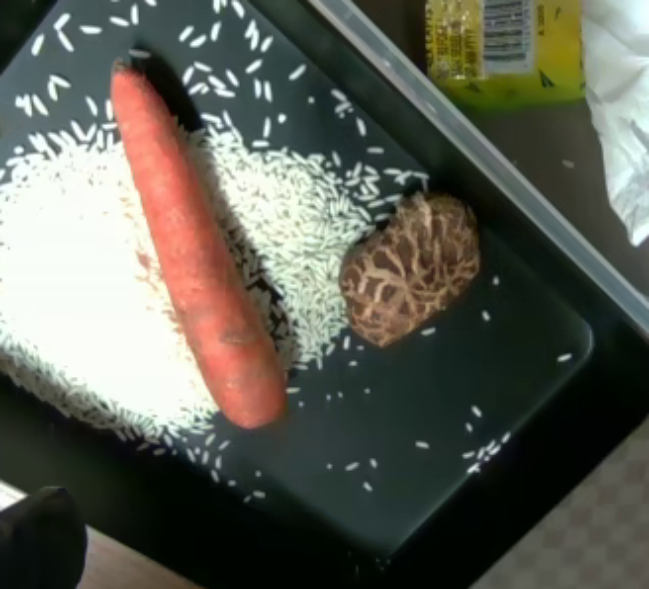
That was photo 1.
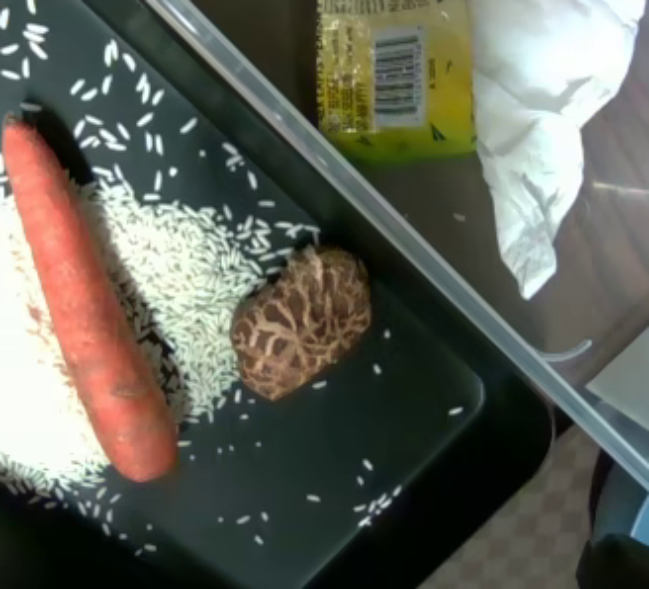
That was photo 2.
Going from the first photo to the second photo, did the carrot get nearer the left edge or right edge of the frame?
Left edge.

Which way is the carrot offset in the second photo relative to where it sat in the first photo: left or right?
Left.

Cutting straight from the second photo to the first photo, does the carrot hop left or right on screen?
Right.

